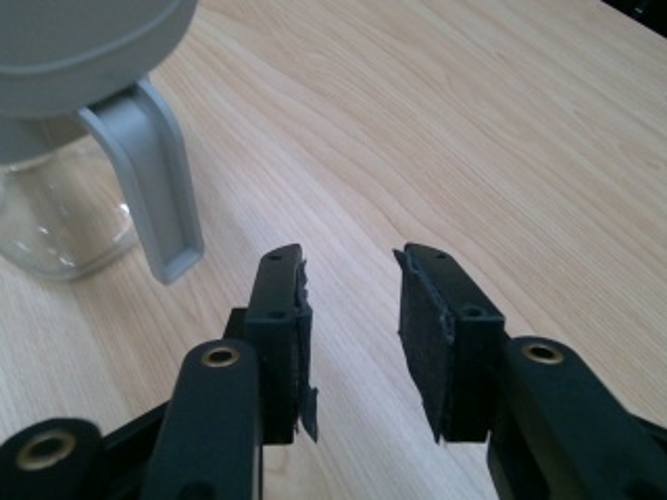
Prompt: Can you measure the spot at 53,182 to the jar near 44,223? Use cm.
Response: 2.8

